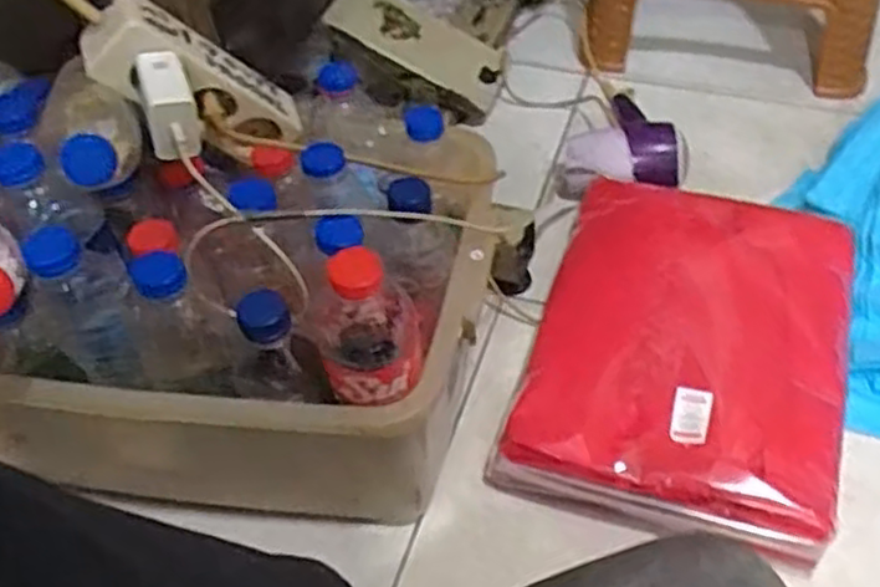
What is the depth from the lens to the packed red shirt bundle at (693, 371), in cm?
79.0
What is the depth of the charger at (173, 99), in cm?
57.1
